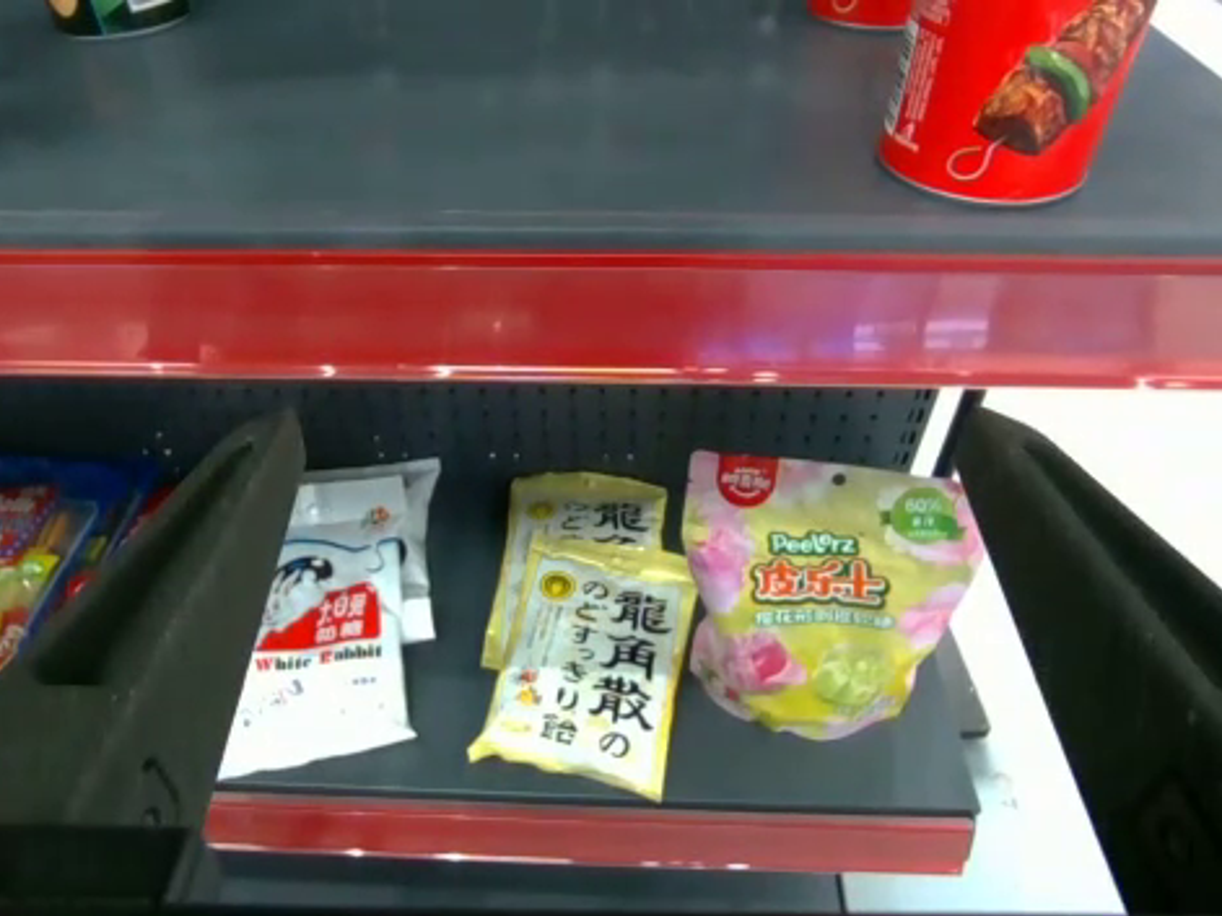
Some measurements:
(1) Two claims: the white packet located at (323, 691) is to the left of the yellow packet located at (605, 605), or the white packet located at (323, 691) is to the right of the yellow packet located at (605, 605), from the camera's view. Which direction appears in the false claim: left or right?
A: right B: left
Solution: A
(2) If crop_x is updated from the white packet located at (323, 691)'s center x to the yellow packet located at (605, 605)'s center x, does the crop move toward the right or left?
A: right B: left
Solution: A
